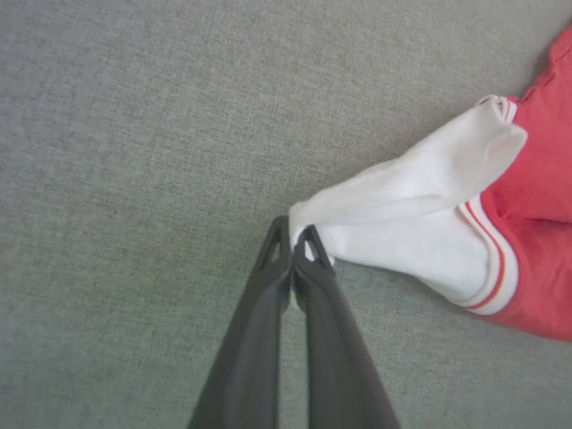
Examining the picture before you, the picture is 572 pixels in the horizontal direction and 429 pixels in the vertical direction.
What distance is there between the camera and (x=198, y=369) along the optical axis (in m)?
0.123

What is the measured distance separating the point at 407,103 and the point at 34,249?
18.7 centimetres

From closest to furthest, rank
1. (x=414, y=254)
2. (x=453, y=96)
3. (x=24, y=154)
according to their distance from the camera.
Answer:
(x=24, y=154), (x=414, y=254), (x=453, y=96)

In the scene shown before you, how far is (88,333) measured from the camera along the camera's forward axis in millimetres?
112

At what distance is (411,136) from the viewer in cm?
15.9

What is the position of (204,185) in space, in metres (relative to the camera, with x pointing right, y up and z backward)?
(-0.036, 0.013, -0.127)

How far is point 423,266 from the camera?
142 mm

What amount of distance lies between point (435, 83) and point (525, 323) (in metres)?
0.147

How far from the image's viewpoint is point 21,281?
0.106 meters

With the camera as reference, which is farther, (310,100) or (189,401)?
(310,100)

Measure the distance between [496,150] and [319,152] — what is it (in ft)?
0.301

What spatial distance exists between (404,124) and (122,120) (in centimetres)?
13.9

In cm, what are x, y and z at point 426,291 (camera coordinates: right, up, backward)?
(7.3, -4.0, -15.5)

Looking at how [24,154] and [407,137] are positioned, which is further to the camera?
[407,137]

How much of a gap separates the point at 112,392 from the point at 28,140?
10.5 centimetres

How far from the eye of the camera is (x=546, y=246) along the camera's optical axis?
17.1cm

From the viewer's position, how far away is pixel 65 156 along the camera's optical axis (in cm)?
11.3

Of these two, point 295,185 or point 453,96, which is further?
point 453,96

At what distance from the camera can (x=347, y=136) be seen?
0.148 meters

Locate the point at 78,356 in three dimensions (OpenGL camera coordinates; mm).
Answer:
(-80, -55, -111)

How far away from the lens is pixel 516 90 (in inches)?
7.55

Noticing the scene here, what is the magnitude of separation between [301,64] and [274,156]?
0.168 ft

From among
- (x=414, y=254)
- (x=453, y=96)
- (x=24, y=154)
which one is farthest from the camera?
(x=453, y=96)
